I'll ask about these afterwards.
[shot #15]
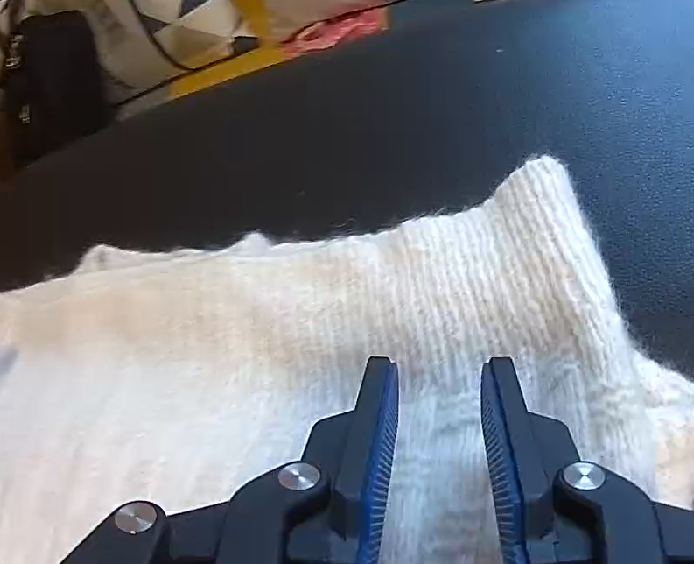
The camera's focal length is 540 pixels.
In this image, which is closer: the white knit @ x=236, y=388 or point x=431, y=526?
point x=431, y=526
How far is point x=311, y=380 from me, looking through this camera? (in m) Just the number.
0.186
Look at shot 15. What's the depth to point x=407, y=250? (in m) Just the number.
0.197
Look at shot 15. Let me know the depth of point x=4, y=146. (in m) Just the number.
0.832
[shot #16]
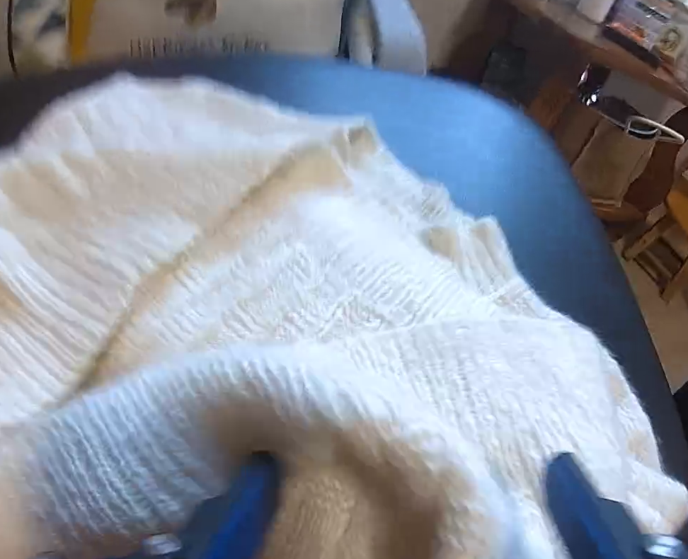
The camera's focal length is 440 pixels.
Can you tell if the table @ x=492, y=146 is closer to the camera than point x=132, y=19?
Yes
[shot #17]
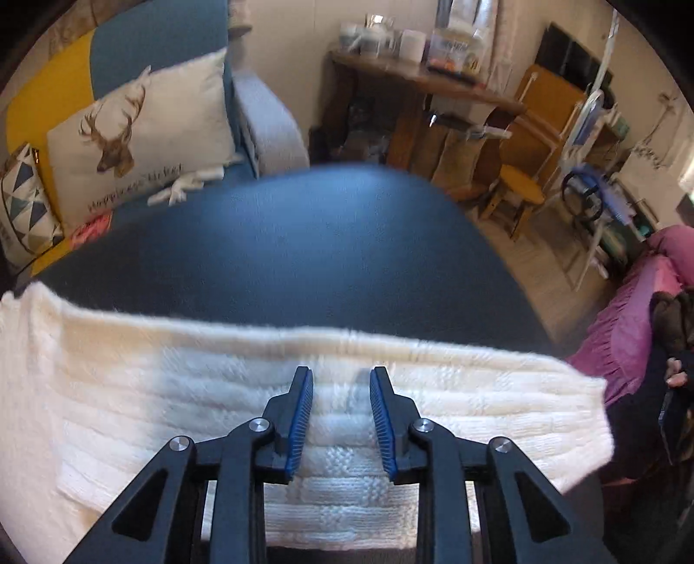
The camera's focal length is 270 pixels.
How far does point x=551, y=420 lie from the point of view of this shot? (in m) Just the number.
0.116
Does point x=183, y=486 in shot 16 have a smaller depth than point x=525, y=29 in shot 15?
Yes
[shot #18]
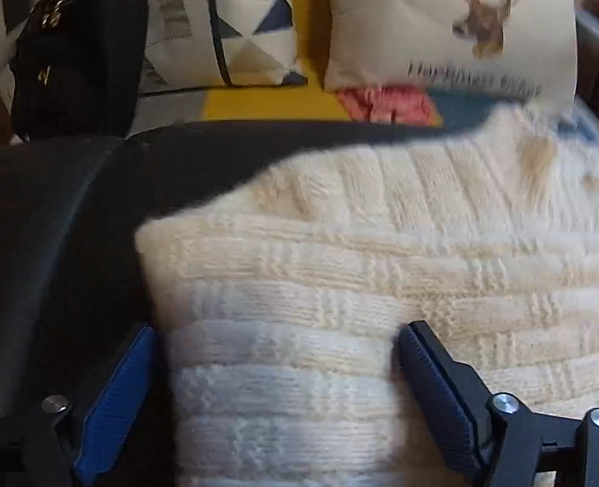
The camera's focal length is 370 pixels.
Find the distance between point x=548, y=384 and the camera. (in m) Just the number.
0.094
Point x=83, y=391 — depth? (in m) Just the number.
0.074
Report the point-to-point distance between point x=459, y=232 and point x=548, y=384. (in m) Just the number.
0.066
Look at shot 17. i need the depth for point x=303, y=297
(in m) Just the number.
0.165
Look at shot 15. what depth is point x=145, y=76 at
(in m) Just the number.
0.779
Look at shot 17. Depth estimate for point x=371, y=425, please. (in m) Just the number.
0.118
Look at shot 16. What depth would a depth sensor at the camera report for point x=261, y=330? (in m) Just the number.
0.203
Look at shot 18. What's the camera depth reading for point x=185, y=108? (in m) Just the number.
0.554
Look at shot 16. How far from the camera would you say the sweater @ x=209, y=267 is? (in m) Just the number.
0.221
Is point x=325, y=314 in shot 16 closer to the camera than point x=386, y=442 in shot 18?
No
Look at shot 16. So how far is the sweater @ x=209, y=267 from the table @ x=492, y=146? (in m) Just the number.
0.267
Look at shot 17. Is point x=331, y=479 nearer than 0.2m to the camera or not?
Yes
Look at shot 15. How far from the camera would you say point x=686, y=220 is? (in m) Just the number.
0.163
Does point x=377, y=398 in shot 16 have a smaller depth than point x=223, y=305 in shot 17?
Yes
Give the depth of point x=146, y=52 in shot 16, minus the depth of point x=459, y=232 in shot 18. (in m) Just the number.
0.551
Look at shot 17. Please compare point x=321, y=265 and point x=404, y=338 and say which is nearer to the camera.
point x=404, y=338
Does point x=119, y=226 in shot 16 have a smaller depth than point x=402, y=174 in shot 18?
No
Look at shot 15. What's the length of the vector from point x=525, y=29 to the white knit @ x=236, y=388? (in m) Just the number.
0.224
